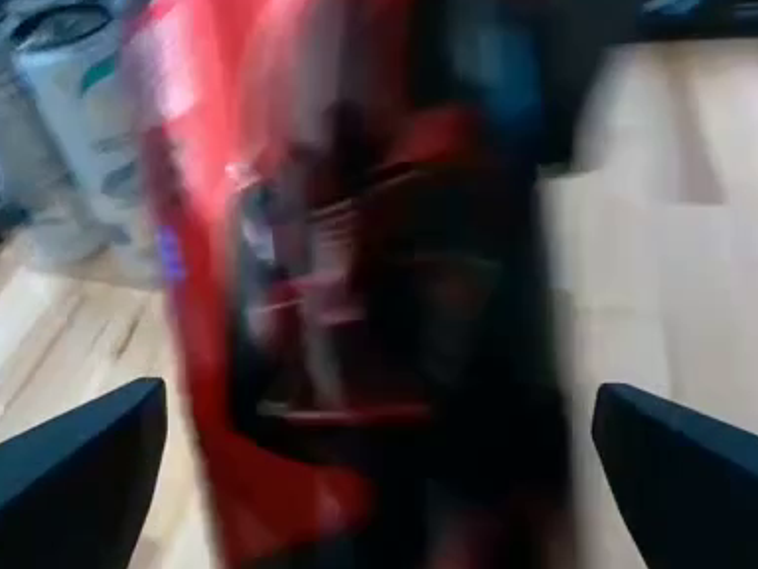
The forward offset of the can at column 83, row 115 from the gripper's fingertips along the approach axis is 24.3 centimetres.
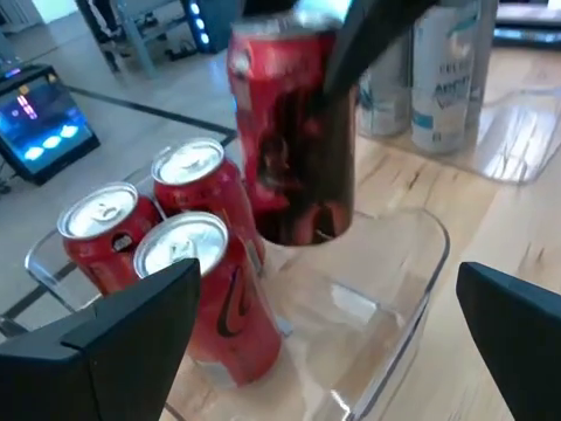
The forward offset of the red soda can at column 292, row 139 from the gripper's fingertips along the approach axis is 8.1 centimetres.
